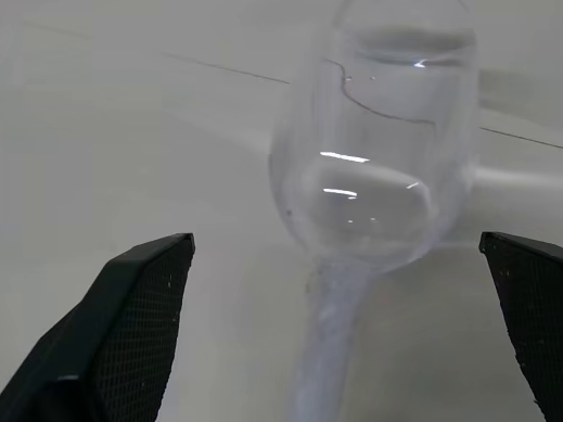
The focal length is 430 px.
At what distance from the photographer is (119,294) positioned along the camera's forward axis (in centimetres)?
6.8

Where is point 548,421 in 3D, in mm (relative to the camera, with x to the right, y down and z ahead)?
(48, 38, 74)

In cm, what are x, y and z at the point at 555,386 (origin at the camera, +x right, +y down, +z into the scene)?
(4.8, 3.1, 7.3)

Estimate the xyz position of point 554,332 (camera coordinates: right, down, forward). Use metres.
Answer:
(0.048, 0.021, 0.073)

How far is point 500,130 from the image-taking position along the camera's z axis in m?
0.179

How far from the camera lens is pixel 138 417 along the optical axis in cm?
6.9

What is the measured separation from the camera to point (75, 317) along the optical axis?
6.4 cm

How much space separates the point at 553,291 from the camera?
0.074 meters

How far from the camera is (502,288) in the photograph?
9.3cm

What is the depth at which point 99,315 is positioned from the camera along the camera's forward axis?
0.064 metres

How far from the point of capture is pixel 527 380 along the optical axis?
0.266ft

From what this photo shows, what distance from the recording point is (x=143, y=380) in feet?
0.234
